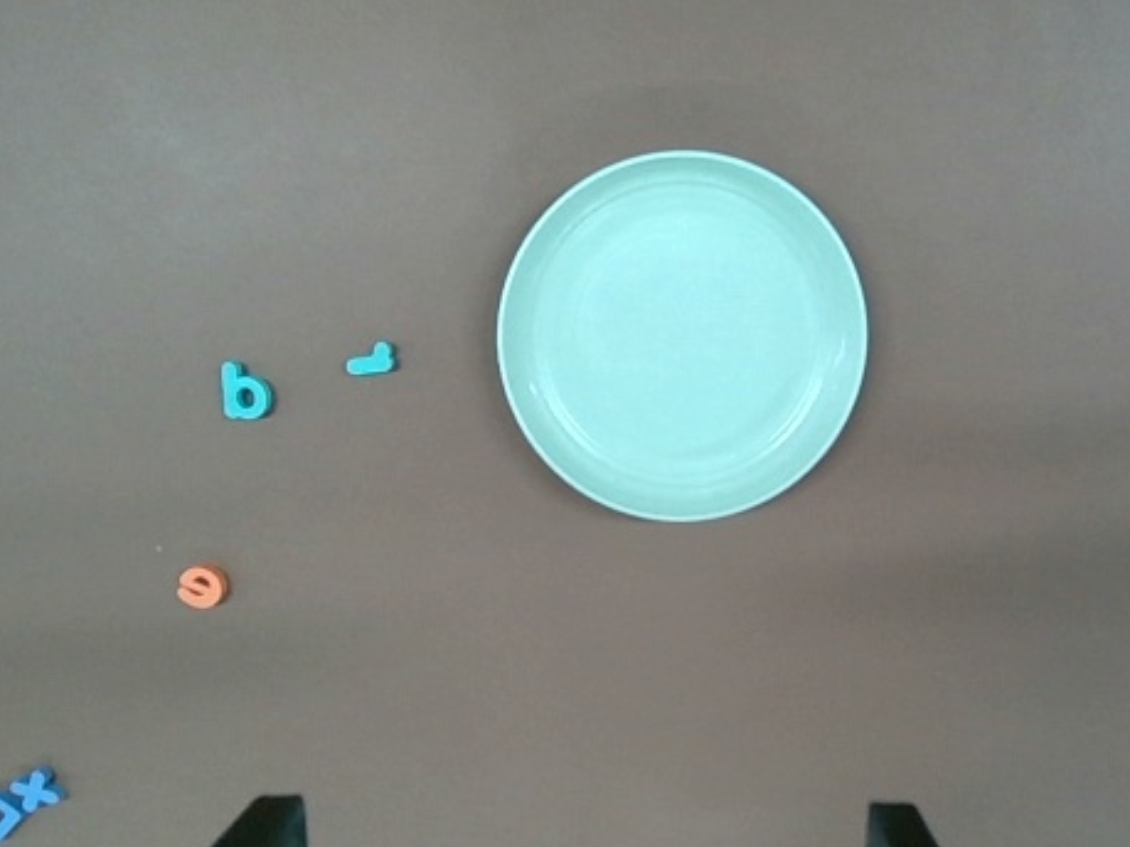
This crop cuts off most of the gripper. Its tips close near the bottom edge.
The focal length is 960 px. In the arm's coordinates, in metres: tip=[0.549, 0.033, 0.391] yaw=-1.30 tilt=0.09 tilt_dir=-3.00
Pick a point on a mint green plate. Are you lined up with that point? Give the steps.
Mint green plate: pixel (683, 306)
Going straight down, the gripper lands at: (640, 440)
Error right in the picture: about 0.025 m
Error up in the picture: about 0.075 m
Picture right, in the arm's axes = (cos(yaw), sin(yaw)) = (cos(-1.30), sin(-1.30)) = (0.267, -0.964)
Picture up, in the arm's axes = (-sin(yaw), cos(yaw)) = (0.964, 0.267)
Move = error right * picture right + error up * picture up = 0.025 * (0.267, -0.964) + 0.075 * (0.964, 0.267) = (0.079, -0.004) m
Target = tip + move = (0.549, 0.033) + (0.079, -0.004) = (0.628, 0.029) m
Distance to move = sqrt(0.079^2 + (-0.004)^2) = 0.079 m
Lined up (within 0.02 m)? 0.079 >= 0.02, so no
